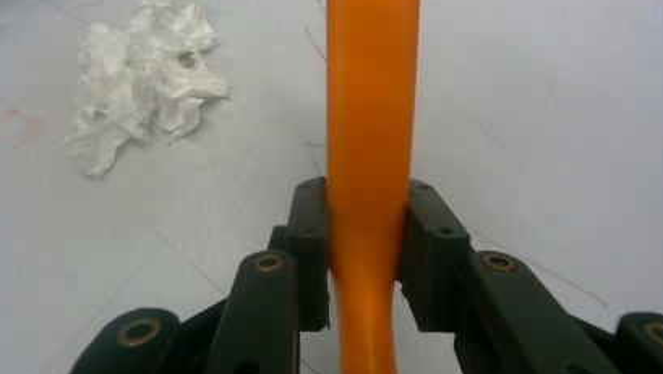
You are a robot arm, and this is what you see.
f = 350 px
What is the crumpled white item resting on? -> The crumpled white item is on a pale, marked surface.
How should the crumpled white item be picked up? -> Gently, with a light pinch
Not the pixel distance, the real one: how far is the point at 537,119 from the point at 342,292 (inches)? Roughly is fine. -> 6 inches
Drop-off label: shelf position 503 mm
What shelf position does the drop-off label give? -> 503 mm
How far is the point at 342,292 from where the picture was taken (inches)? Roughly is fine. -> 4 inches
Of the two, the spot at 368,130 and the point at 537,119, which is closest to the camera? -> the spot at 368,130
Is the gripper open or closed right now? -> Closed around an object
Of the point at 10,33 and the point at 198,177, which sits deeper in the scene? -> the point at 10,33
